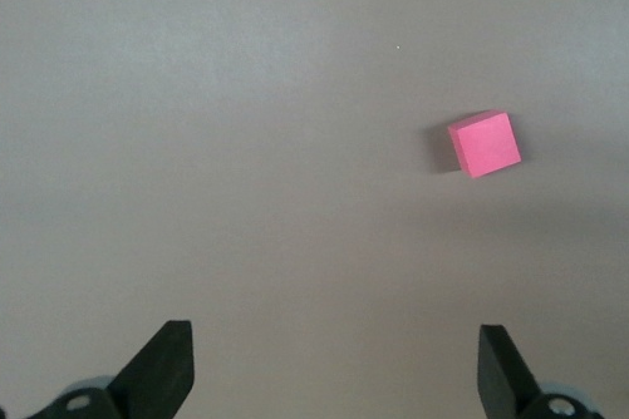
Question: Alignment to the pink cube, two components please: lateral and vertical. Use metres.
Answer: 0.144 metres right and 0.049 metres up, then it's aligned.

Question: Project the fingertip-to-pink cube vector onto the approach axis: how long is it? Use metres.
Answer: Still 0.389 metres.

